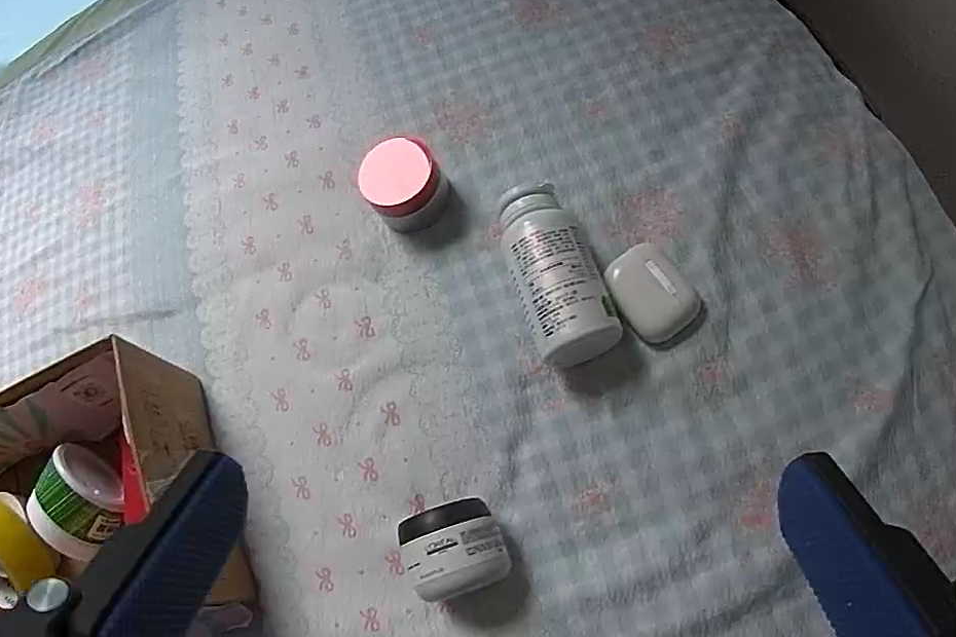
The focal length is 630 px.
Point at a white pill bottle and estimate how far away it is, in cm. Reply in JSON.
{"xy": [573, 321], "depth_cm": 34.1}
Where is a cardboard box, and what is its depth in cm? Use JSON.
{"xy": [105, 390], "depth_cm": 36.5}
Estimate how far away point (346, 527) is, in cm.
36.2
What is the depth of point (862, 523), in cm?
8.3
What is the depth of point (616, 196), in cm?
41.1
